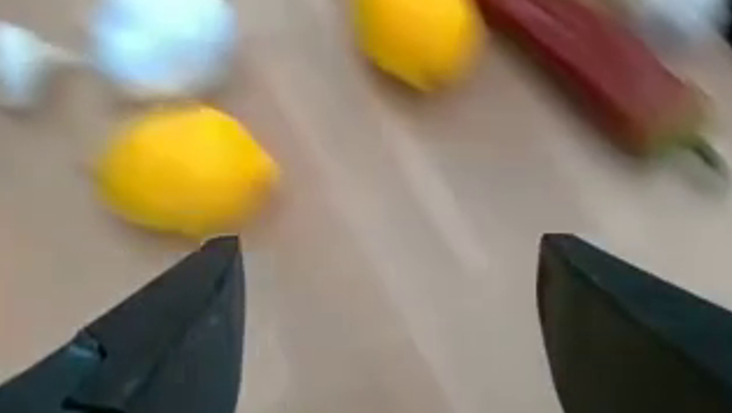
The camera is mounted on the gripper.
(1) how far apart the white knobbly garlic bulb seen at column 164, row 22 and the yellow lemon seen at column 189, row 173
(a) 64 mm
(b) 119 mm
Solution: a
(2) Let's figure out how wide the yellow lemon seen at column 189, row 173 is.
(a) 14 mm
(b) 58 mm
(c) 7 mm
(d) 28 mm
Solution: b
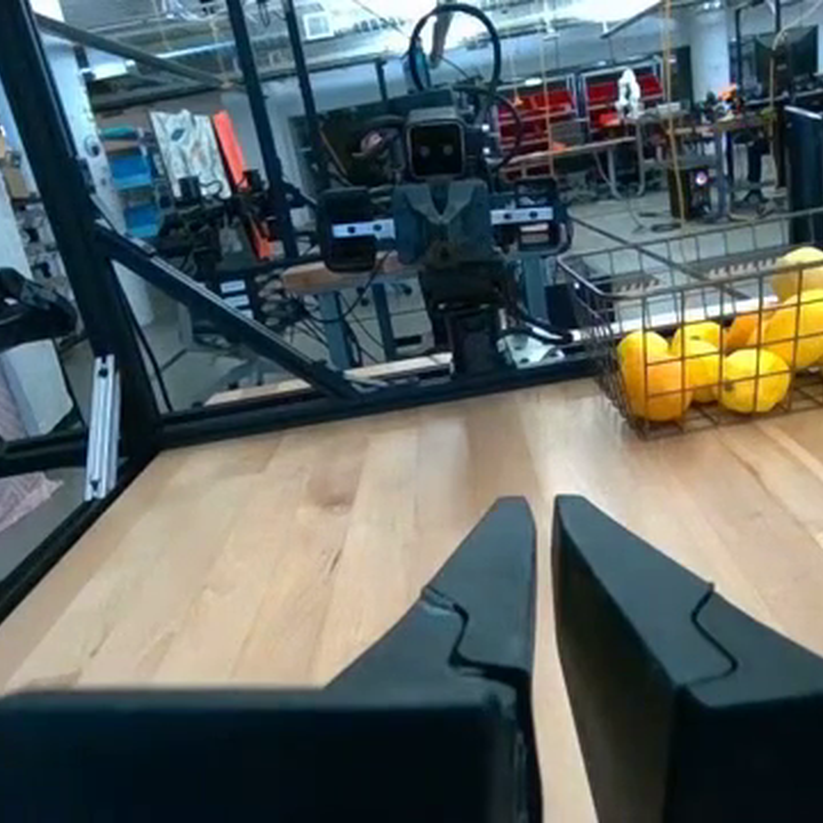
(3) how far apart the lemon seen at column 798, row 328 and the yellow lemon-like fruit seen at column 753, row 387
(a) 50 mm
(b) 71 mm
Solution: b
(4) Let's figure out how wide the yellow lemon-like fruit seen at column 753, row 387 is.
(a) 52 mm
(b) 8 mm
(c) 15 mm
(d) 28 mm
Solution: a
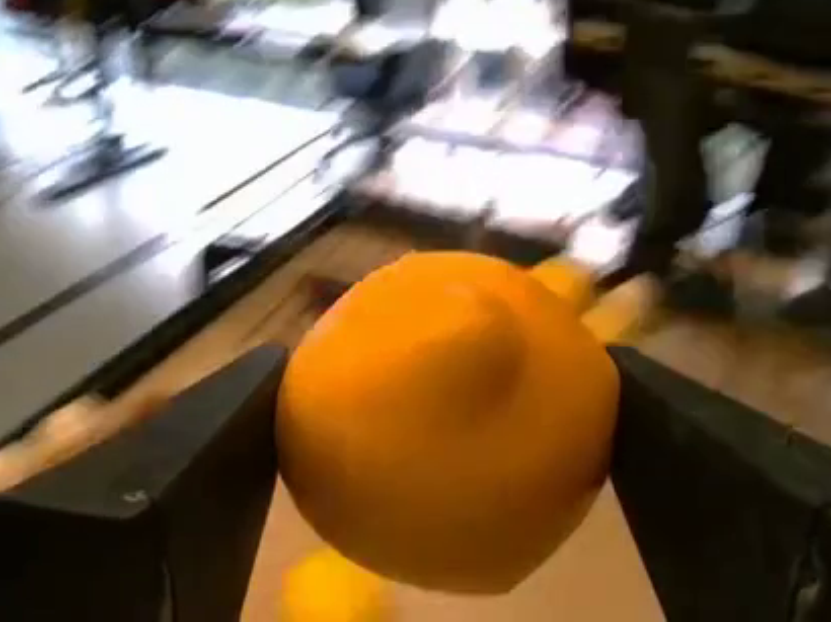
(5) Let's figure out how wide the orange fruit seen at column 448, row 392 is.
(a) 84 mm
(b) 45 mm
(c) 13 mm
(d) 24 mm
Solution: b
